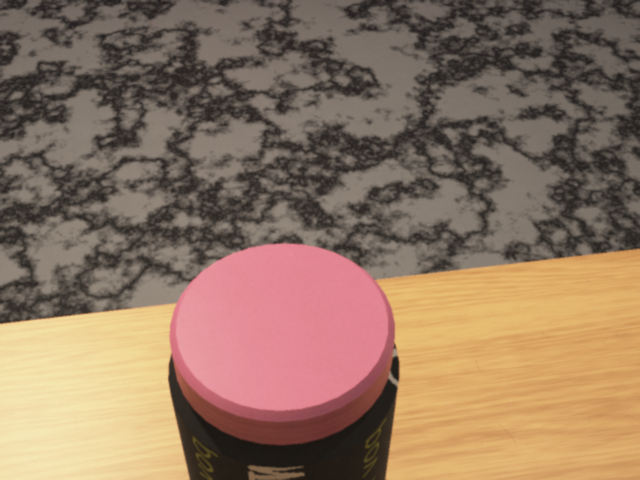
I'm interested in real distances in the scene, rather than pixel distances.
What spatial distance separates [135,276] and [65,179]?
0.897 feet

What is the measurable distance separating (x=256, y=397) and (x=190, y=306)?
36 millimetres

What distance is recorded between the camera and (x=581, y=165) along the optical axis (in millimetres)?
1385

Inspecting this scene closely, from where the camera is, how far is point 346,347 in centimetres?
20.7

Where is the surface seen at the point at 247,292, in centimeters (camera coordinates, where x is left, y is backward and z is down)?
(2.0, -22.0, 1.5)

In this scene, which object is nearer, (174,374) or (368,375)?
(368,375)

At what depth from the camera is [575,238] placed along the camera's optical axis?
1.256m

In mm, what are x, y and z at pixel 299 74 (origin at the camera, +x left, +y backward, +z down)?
(41, -1579, -334)

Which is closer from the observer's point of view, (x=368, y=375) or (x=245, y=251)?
(x=368, y=375)

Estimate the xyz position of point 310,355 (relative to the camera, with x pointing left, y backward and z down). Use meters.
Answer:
(0.002, -0.205, 0.030)

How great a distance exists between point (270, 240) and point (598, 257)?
891 mm

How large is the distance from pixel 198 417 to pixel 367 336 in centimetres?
5.1

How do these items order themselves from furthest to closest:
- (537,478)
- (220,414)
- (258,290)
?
(537,478), (258,290), (220,414)

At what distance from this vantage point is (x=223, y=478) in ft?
0.712

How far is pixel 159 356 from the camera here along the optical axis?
13.33 inches

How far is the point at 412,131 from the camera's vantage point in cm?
145.0

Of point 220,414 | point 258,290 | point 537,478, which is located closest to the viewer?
point 220,414

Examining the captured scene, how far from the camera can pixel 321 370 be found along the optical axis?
0.663ft

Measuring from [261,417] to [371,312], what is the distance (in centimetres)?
4.3

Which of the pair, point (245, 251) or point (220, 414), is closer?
point (220, 414)

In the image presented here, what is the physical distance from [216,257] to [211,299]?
39.78 inches

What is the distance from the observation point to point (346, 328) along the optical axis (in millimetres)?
212

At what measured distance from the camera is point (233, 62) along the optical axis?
1608 millimetres
